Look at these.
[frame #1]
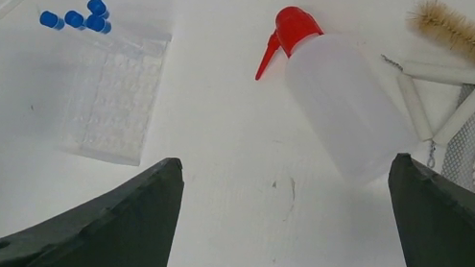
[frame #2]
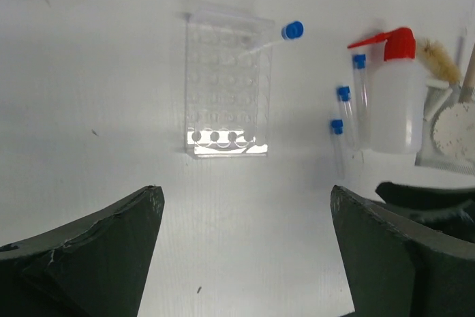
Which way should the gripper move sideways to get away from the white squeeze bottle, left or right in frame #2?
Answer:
Left
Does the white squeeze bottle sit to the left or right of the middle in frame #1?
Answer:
Right
